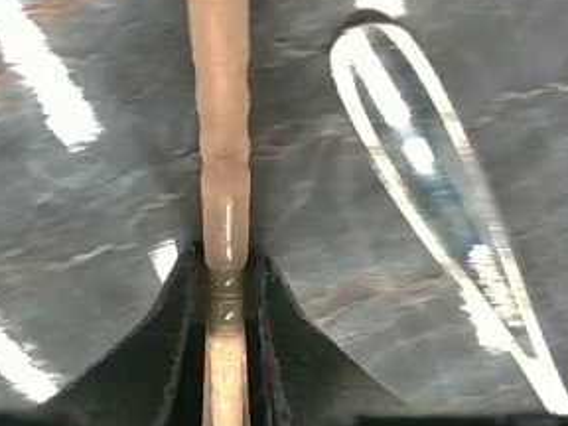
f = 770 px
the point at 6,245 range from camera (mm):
145
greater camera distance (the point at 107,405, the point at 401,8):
point at 401,8
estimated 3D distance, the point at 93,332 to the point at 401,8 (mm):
93
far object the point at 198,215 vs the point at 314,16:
point at 198,215
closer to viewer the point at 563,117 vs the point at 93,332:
point at 563,117
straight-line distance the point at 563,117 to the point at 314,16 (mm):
50
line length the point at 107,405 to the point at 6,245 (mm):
76
